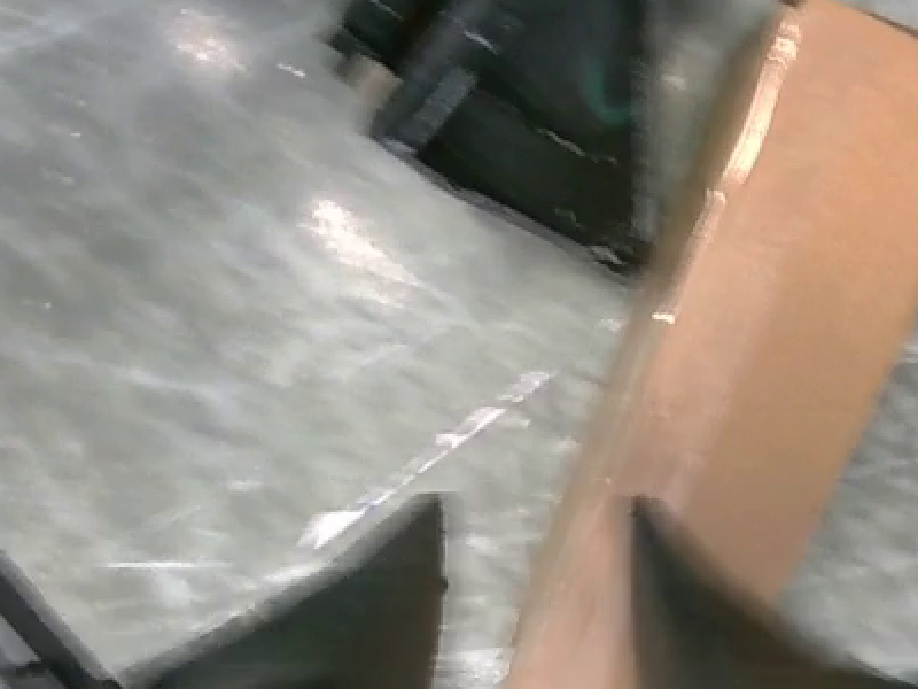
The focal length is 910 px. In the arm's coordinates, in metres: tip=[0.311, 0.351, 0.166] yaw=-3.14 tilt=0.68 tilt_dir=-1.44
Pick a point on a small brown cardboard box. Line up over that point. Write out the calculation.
Small brown cardboard box: at (857, 125)
Spot straight below the gripper: (600, 370)
Gap right in the picture: about 0.057 m
Gap up in the picture: about 0.067 m
Picture right, in the arm's axes = (cos(yaw), sin(yaw)) = (cos(-3.14), sin(-3.14)) = (-1.000, -0.002)
Picture up, in the arm's axes = (-sin(yaw), cos(yaw)) = (0.002, -1.000)
Move = gap right * picture right + gap up * picture up = 0.057 * (-1.000, -0.002) + 0.067 * (0.002, -1.000) = (-0.057, -0.067) m
Target = tip + move = (0.311, 0.351) + (-0.057, -0.067) = (0.254, 0.284) m
Length of the move = sqrt((-0.057)^2 + (-0.067)^2) = 0.088 m
Lined up to begin with (within 0.02 m)? 0.088 >= 0.02, so no
